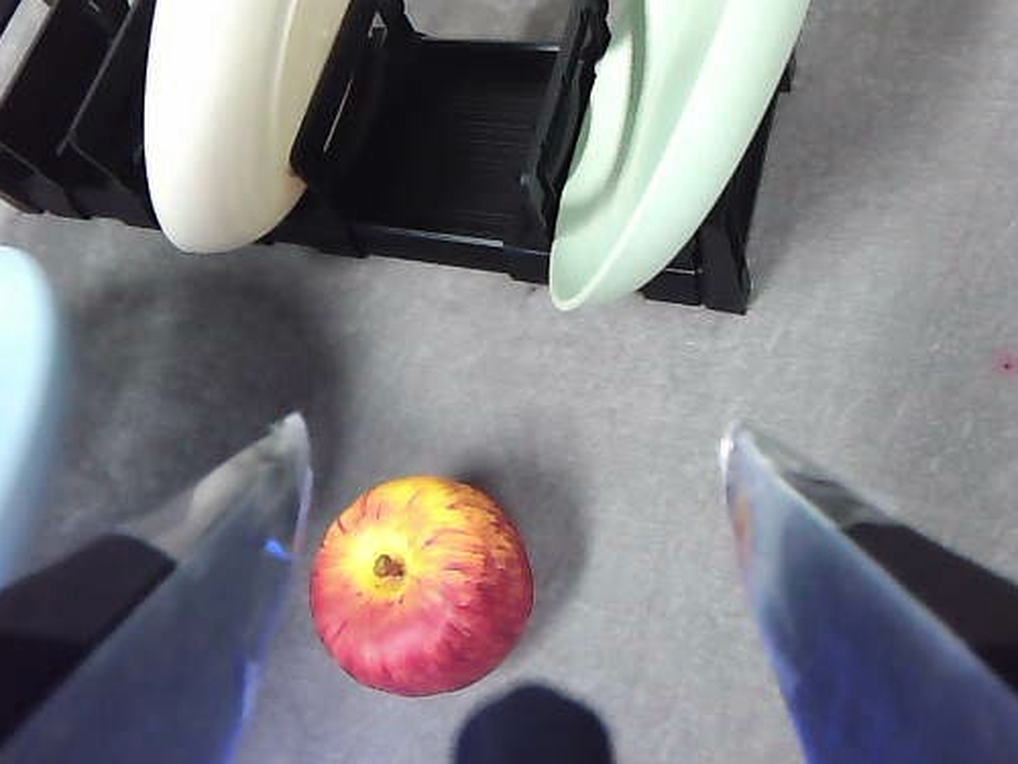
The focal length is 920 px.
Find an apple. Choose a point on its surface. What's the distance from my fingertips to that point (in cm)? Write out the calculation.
Where the fingertips would meet: pixel (518, 449), depth ≈ 13.4 cm
Apple: pixel (420, 583), depth ≈ 29.4 cm
Forward = object depth − fingertip depth = 29.4 − 13.4 = 16.0 cm
Right of the fingertips ≈ -3.1 cm
Down from the fingertips ≈ 7.4 cm
Distance = √(forward² + right² + down²) = √(16.0² + (-3.1)² + 7.4²) = 17.9 cm
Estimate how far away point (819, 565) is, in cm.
10.2
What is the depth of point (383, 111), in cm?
43.8
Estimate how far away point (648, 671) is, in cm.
32.0
